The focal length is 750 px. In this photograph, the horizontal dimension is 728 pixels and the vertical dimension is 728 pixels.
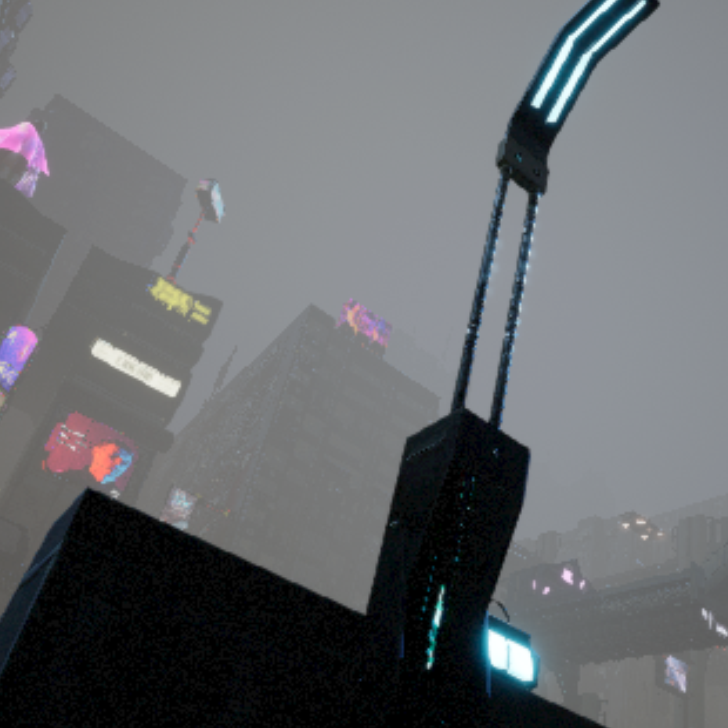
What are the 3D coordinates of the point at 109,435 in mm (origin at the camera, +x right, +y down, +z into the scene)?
(-19626, 5951, 57350)

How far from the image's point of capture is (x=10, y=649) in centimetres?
345

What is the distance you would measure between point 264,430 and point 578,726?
6322cm

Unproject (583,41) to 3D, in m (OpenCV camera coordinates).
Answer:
(1.80, -2.55, 6.72)

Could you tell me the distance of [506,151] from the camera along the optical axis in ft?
20.6

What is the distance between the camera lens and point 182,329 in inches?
2711

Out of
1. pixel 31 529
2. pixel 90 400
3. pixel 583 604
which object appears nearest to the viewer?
pixel 583 604

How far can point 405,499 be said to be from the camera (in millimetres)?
4476

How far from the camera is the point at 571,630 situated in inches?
1649

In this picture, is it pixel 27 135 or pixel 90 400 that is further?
pixel 27 135

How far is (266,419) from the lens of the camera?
226 ft

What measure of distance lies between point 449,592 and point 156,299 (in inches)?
2593

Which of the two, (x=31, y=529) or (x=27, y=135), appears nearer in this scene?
(x=31, y=529)

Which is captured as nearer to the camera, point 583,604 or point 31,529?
point 583,604

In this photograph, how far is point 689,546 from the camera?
57682mm

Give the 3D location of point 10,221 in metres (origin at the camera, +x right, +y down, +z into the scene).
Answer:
(-28.68, -10.82, 63.14)

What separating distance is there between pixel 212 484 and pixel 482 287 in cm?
6852

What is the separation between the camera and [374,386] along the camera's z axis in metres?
78.3

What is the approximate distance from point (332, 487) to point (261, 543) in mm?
9476

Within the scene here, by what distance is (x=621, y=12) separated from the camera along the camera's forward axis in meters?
6.49

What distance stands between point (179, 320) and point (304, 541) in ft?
73.9

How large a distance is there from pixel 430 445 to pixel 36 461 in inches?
2274

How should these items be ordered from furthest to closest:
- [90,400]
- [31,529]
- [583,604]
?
1. [90,400]
2. [31,529]
3. [583,604]
